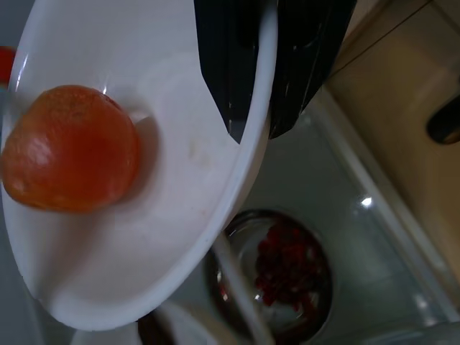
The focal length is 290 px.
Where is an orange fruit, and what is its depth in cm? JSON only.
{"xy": [69, 149], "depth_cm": 12.2}
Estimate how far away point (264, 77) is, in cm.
6.2
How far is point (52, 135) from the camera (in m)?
0.121
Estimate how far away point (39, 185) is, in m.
0.121
